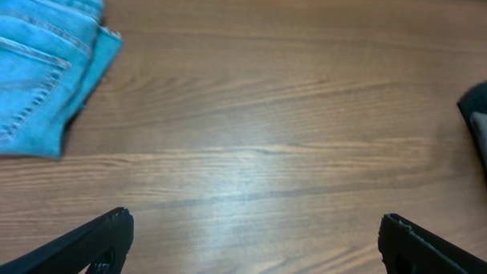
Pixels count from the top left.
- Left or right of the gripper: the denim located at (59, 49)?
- left
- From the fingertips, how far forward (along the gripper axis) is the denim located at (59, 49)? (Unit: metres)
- approx. 0.279 m
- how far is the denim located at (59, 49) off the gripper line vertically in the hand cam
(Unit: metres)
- up by 0.018 m
